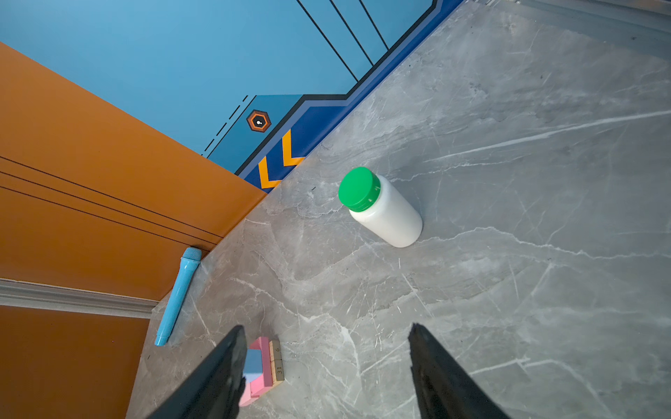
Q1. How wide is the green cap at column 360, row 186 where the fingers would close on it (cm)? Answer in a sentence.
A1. Side to side, the width of the green cap at column 360, row 186 is about 3.9 centimetres.

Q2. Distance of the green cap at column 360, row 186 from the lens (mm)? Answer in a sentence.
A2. Along the camera's viewing axis, the green cap at column 360, row 186 is 220 millimetres out.

